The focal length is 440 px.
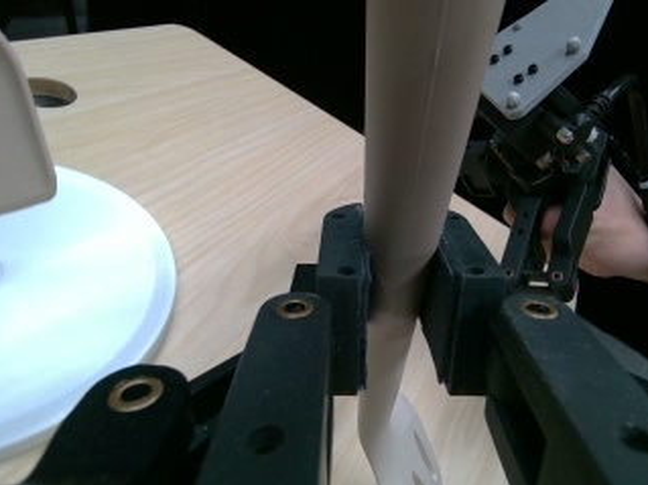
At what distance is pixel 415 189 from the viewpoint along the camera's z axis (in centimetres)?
7.6

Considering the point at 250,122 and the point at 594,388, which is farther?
the point at 250,122

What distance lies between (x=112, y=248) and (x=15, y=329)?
0.241 ft

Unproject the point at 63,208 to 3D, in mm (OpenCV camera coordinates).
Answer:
(-175, -23, 313)

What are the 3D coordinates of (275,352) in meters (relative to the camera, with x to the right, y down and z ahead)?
(-0.007, 0.016, 0.065)

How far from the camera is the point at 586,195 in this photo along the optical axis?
206 millimetres

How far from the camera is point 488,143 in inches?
9.85

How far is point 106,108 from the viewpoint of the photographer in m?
0.426

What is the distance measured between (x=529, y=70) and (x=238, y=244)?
0.790 feet

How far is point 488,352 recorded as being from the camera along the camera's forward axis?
0.265 ft

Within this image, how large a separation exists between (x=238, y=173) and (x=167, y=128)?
0.084m

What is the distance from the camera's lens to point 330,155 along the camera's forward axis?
1.620 feet

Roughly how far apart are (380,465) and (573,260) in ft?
0.418

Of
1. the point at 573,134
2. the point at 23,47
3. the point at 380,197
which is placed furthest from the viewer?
the point at 23,47

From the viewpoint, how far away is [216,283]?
32.0 cm

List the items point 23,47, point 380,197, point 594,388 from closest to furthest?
1. point 594,388
2. point 380,197
3. point 23,47

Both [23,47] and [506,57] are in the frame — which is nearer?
[506,57]

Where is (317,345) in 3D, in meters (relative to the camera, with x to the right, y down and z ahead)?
(-0.001, 0.016, 0.066)

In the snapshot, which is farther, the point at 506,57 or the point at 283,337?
the point at 506,57

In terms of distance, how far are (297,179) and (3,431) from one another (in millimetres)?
297

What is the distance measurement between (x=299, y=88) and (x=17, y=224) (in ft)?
4.205

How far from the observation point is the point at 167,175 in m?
0.385

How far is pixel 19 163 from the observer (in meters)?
0.184
